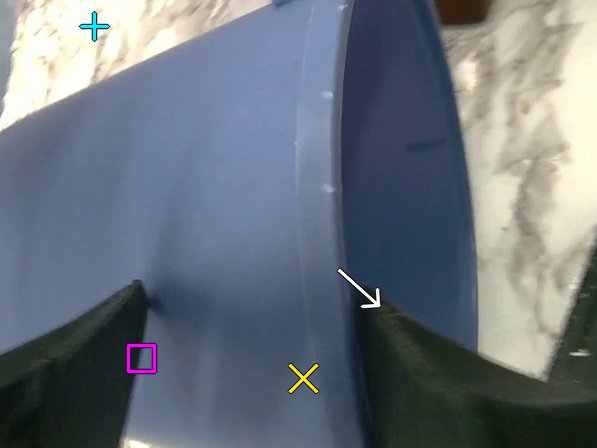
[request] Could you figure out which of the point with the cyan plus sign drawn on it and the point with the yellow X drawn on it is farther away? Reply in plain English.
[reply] The point with the cyan plus sign drawn on it is more distant.
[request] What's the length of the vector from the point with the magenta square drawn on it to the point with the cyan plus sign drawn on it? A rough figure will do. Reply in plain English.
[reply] Close to 521 millimetres.
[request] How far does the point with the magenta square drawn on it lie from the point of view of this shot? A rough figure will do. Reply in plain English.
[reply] Looks like 142 millimetres.
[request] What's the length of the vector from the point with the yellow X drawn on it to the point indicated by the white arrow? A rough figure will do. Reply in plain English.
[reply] Estimated: 27 millimetres.
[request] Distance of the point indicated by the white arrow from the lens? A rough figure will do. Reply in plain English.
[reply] The depth is 125 millimetres.
